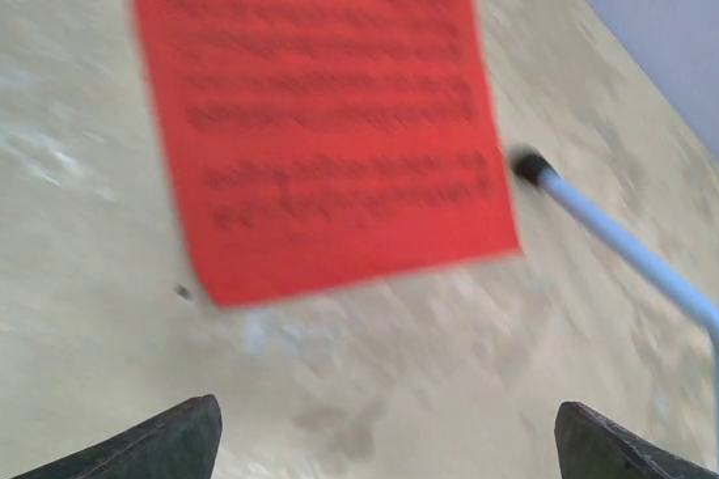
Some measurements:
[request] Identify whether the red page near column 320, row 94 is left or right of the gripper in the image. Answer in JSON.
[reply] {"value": "left"}
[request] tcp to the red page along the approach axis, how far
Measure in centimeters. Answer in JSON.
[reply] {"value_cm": 20.9}
